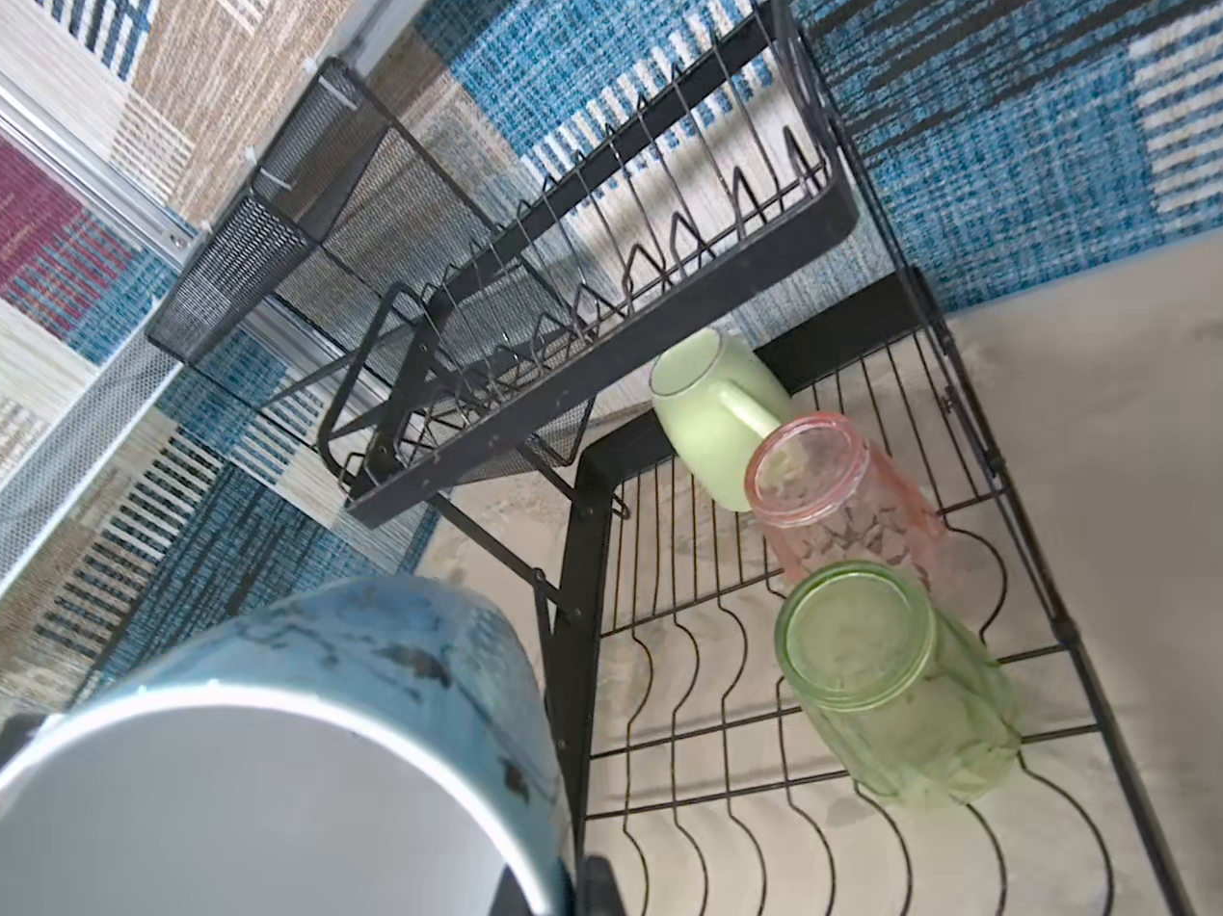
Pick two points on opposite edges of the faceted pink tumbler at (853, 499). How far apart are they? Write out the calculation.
Actual span ≈ 9.1 cm
Opposite edges: (748, 495), (928, 503)
Span in pixels = √((928 − 748)² + (503 − 495)²) = 180 px
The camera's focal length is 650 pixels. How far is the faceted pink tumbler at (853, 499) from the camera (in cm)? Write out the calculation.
Distance = focal length × actual span / span in pixels = 650 × 9.1 / 180 = 32.9 cm
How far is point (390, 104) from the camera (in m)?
0.52
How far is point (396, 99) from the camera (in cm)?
52.0
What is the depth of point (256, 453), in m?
0.80
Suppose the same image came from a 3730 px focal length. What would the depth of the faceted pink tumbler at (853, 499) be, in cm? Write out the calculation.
Distance = focal length × actual span / span in pixels = 3730 × 9.1 / 180 = 188.6 cm
